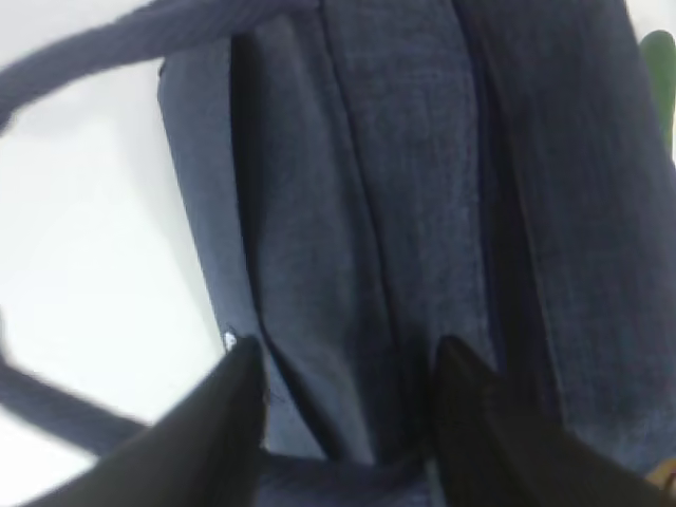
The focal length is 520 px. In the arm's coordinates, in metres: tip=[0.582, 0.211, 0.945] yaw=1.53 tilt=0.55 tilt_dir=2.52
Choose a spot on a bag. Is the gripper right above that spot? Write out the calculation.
Bag: at (409, 174)
Where the gripper would land: (243, 318)
Offset right in the image: about 0.013 m
Offset up in the image: about 0.046 m
Image right, in the arm's axes = (cos(yaw), sin(yaw)) = (cos(1.53), sin(1.53)) = (0.041, 0.999)
Image up, in the arm's axes = (-sin(yaw), cos(yaw)) = (-0.999, 0.041)
Move = offset right * image right + offset up * image up = 0.013 * (0.041, 0.999) + 0.046 * (-0.999, 0.041) = (-0.045, 0.015) m
Target = tip + move = (0.582, 0.211) + (-0.045, 0.015) = (0.537, 0.226) m
Distance to move = sqrt((-0.045)^2 + 0.015^2) = 0.047 m
Lined up (within 0.02 m)? 0.047 >= 0.02, so no
